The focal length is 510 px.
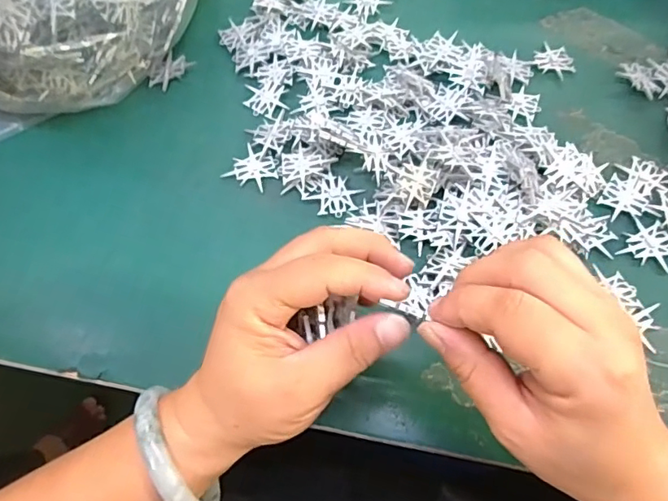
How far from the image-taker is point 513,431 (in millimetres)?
202

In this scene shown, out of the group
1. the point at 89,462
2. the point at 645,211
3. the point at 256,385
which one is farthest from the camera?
the point at 645,211

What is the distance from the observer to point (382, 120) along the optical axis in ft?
1.228

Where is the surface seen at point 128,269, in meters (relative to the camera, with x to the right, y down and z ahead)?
(-0.135, 0.012, 0.349)

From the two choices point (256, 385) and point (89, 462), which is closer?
point (256, 385)

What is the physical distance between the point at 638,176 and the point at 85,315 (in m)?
0.384

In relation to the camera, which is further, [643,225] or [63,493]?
[643,225]

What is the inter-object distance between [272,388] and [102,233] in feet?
0.669

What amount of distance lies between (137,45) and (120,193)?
0.405 ft

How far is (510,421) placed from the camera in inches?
7.95

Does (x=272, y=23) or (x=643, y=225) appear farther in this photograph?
(x=272, y=23)

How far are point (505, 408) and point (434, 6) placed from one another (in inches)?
14.13

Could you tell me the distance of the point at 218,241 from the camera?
357 millimetres

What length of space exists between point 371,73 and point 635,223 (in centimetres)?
22.3

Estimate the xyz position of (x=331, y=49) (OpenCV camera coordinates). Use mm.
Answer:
(-2, -163, 407)

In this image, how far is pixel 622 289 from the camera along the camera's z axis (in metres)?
0.310

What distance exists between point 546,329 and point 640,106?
285mm

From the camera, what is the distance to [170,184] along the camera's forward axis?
1.234 feet

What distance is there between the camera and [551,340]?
178 millimetres

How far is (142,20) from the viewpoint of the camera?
0.388 meters

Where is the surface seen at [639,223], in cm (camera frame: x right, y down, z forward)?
(20.6, -1.8, 33.4)

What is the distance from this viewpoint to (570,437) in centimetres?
18.5

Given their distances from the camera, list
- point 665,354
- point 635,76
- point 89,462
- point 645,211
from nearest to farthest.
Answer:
point 89,462, point 665,354, point 645,211, point 635,76
